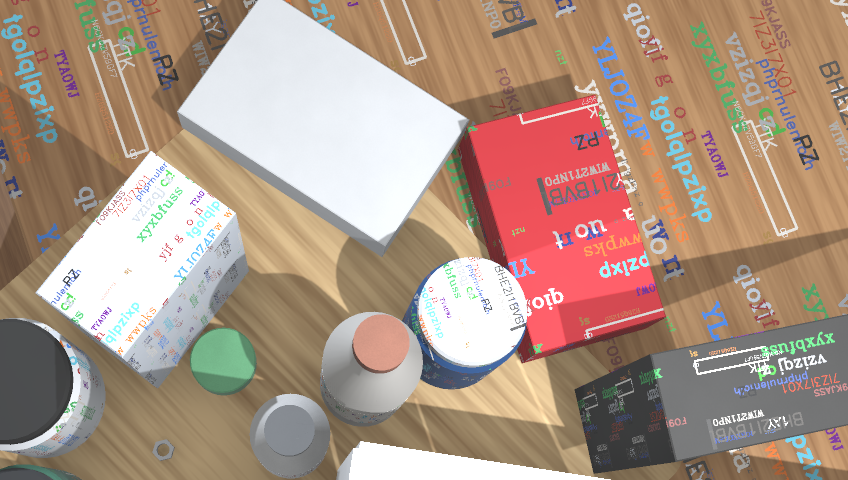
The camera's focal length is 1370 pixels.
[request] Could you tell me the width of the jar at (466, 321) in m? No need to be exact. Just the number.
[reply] 0.07
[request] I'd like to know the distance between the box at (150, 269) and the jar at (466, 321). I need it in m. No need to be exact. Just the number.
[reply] 0.19
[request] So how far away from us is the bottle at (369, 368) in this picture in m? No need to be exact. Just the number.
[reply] 0.73
